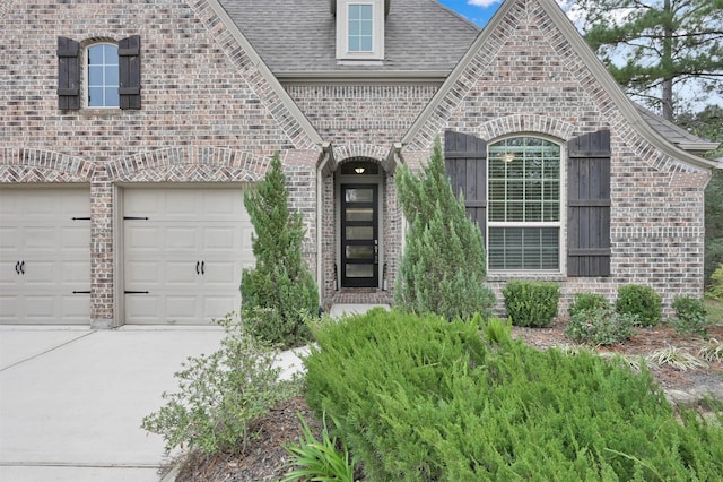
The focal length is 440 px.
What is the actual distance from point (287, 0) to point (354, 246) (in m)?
7.01

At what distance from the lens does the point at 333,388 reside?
243 cm

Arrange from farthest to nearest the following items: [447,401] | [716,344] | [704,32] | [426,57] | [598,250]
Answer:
[704,32] > [426,57] > [598,250] > [716,344] > [447,401]

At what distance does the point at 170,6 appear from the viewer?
23.7 feet

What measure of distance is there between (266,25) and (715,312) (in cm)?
1182

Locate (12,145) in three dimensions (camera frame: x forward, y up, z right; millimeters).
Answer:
(7371, 1616, -5900)

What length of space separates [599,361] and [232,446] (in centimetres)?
221

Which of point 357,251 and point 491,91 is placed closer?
point 491,91

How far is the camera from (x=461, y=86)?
7426mm

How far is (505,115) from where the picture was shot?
24.5 feet

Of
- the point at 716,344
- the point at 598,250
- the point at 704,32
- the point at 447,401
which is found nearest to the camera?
the point at 447,401

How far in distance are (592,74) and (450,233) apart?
4.53 m

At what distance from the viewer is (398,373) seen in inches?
90.0

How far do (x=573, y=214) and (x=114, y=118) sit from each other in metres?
7.94

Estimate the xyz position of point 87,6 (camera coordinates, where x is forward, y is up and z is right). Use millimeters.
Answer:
(7266, 3912, -4571)

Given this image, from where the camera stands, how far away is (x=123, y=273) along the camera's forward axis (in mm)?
7625

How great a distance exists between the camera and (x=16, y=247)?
7.65 meters

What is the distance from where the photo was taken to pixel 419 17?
10.9m

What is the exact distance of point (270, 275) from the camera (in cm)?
612

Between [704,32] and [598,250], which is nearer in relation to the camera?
[598,250]

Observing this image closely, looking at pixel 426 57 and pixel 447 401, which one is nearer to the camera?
pixel 447 401

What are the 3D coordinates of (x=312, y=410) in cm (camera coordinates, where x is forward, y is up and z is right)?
(290, -112, -33)

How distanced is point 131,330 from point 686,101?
18.4 metres
